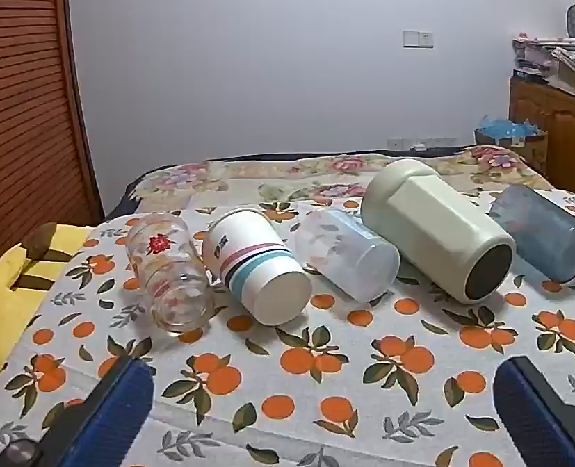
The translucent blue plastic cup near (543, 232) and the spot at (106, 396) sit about 0.376 meters from each other.
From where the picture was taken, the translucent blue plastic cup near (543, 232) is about 0.341 meters away.
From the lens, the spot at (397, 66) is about 2.145 meters away.
